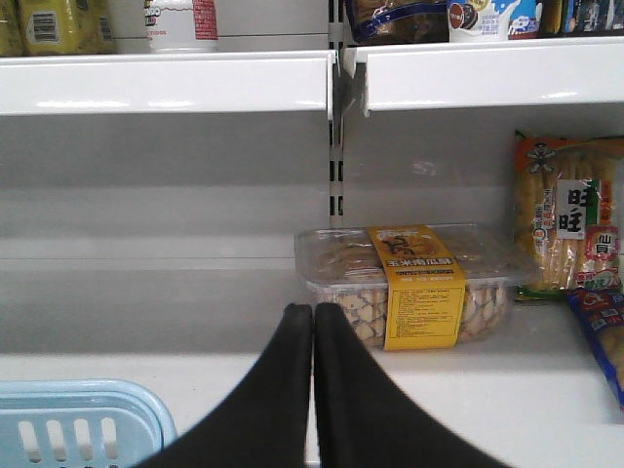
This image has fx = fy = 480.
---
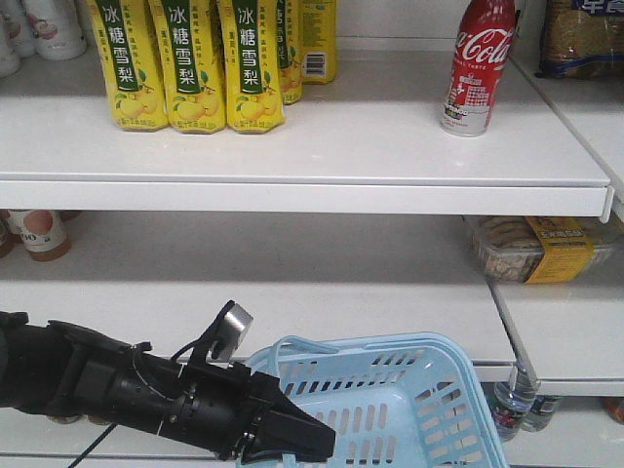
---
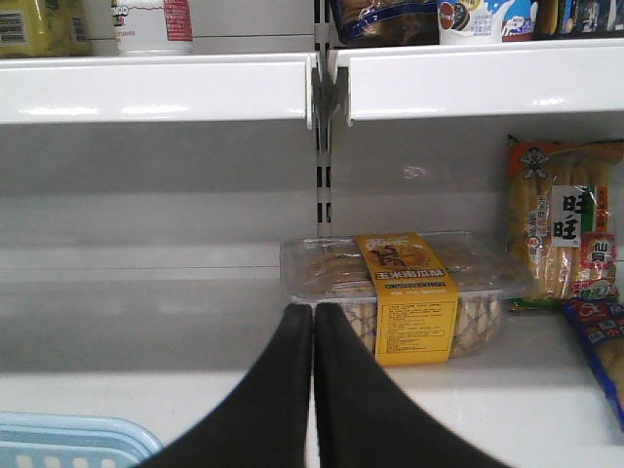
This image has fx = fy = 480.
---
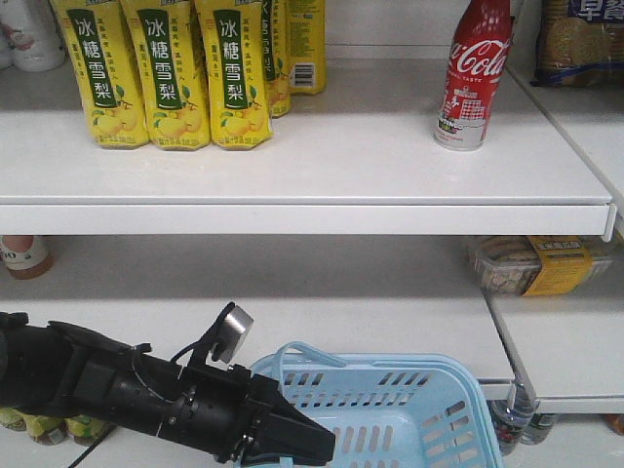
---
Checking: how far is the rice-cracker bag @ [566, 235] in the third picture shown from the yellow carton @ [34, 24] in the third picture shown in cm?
About 59 cm.

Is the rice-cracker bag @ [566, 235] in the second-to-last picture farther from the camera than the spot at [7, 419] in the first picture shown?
Yep.

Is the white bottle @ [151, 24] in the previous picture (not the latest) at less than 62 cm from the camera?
Yep.

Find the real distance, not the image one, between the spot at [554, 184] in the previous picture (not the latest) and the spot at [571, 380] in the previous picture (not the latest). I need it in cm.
About 22 cm.

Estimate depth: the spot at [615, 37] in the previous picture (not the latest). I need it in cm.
About 27 cm.

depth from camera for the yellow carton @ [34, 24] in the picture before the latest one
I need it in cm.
About 45 cm.

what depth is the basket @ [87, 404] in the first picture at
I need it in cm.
About 31 cm.

